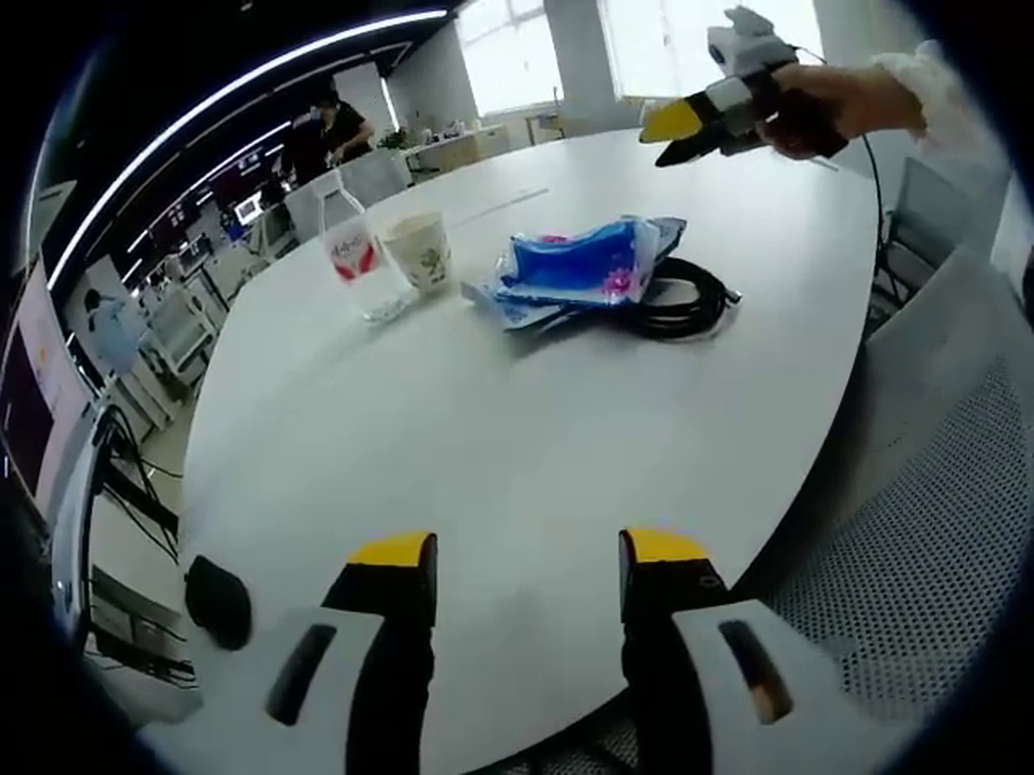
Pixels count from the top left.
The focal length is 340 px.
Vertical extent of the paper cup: 3 inches
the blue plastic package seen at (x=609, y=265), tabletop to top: 3 inches
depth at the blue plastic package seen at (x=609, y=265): 11 inches
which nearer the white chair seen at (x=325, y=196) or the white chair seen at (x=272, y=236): The white chair seen at (x=325, y=196)
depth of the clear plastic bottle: 12 inches
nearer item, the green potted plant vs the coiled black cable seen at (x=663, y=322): The coiled black cable
